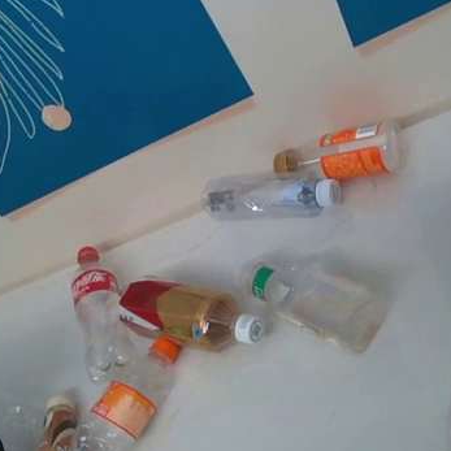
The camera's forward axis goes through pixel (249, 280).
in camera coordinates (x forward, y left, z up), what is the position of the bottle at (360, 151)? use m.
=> (0.576, -0.126, 0.146)
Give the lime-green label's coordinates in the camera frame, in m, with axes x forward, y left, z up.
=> (0.548, -0.013, 0.004)
